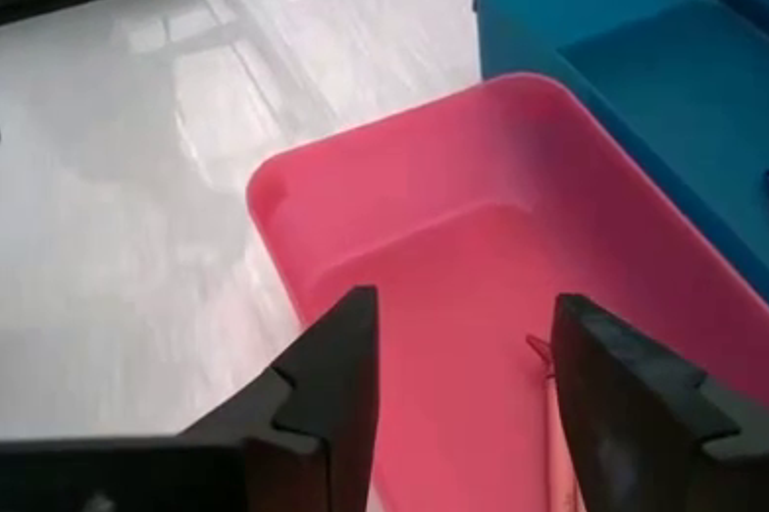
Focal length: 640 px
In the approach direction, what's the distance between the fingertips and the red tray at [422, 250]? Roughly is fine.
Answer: 6 inches
